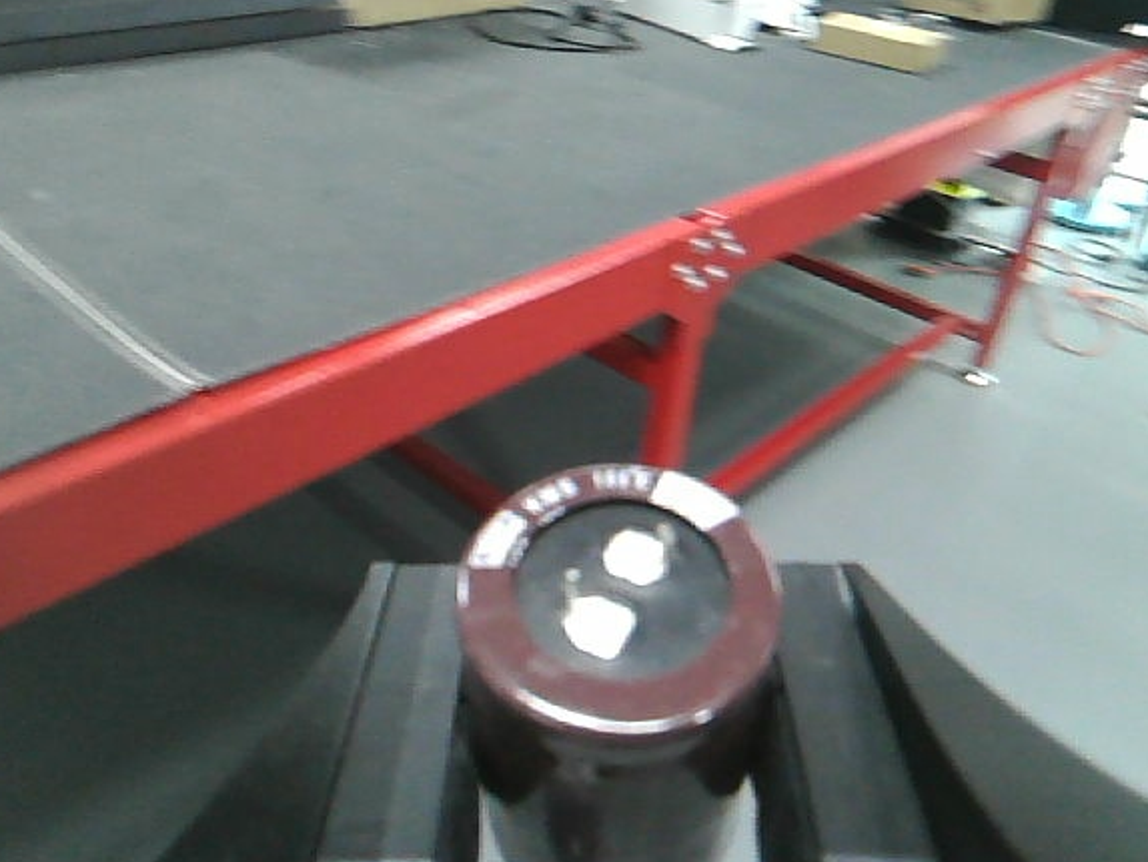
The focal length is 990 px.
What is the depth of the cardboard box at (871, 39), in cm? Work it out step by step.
Real size ~ 23.1 cm
Edge pixels: (820, 27), (944, 57)
Size in pixels = sqrt((944 - 820)**2 + (57 - 27)**2) = 128 px
Distance = focal length * real size / size in pixels = 990 * 23.1 / 128 = 178.7 cm
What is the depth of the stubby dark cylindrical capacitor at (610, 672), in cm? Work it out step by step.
Real size ~ 2.8 cm
Edge pixels: (465, 672), (768, 672)
Size in pixels = 768 - 465 = 303 px
Distance = focal length * real size / size in pixels = 990 * 2.8 / 303 = 9.1 cm
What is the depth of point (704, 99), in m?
1.402
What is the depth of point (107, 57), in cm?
120.8
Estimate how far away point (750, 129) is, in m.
1.289
